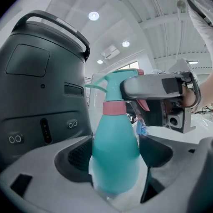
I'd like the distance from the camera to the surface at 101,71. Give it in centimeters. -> The depth is 618.2 centimeters.
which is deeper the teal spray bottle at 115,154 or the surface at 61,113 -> The surface at 61,113 is further away.
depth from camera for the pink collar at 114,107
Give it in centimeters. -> Somewhere near 6.9 centimeters.
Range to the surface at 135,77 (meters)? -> About 0.056 meters from the camera.
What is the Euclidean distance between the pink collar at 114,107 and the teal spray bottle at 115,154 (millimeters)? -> Around 53 millimeters, point to point.
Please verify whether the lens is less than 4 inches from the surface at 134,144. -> Yes.
